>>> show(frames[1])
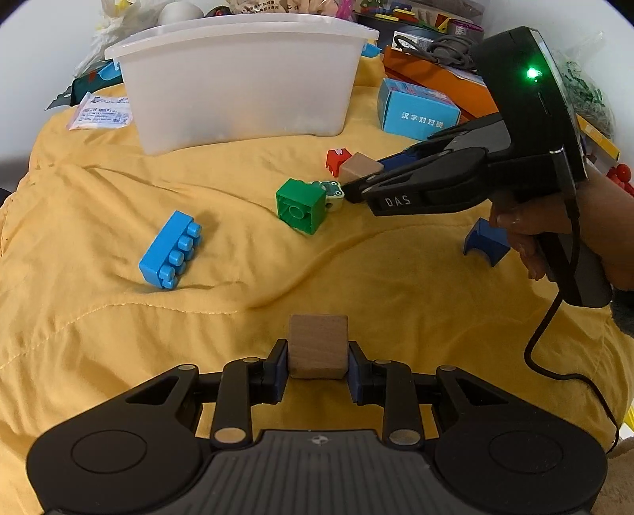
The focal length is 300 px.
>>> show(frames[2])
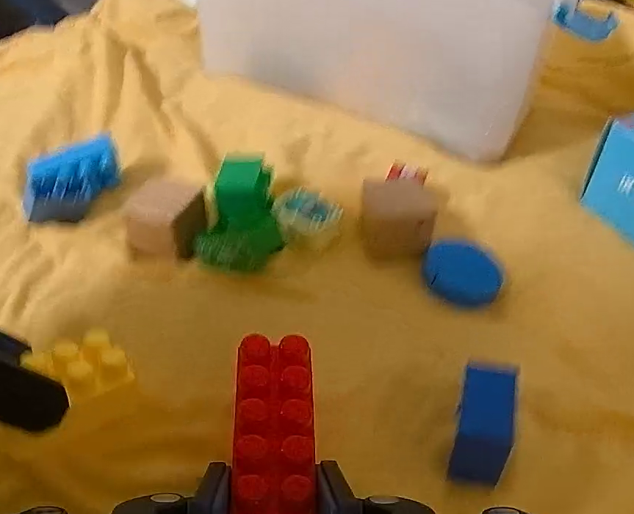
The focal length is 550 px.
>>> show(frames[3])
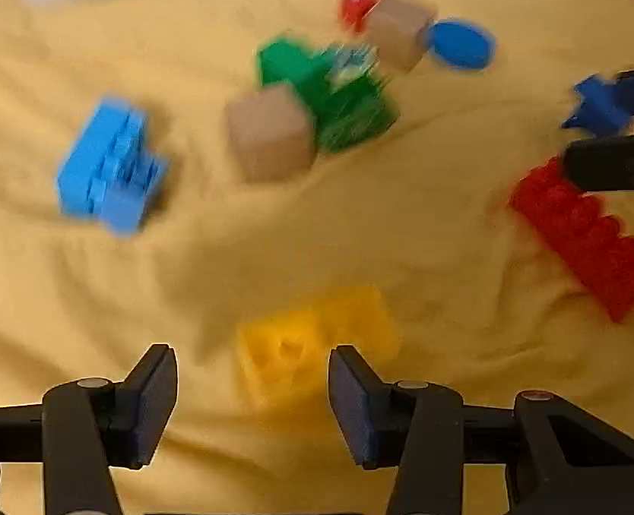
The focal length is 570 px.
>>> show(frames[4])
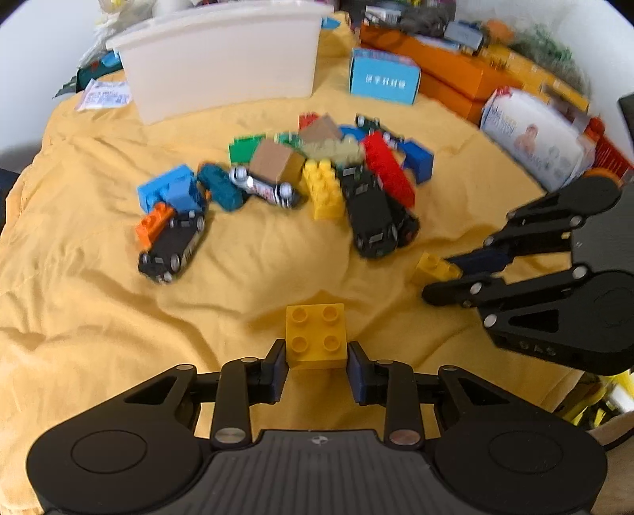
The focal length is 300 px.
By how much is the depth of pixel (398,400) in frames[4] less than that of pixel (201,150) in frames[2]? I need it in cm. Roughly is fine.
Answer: 23
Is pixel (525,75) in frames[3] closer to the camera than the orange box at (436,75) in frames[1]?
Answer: yes
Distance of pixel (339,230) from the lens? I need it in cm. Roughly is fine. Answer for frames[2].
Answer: 27
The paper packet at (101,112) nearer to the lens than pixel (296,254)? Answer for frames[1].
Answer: no
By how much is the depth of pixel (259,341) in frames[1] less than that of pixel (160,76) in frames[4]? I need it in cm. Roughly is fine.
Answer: 9
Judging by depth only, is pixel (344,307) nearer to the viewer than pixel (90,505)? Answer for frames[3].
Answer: no
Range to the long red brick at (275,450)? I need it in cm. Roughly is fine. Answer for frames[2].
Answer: 13
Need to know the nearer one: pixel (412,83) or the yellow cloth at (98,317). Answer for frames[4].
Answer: yellow cloth at (98,317)
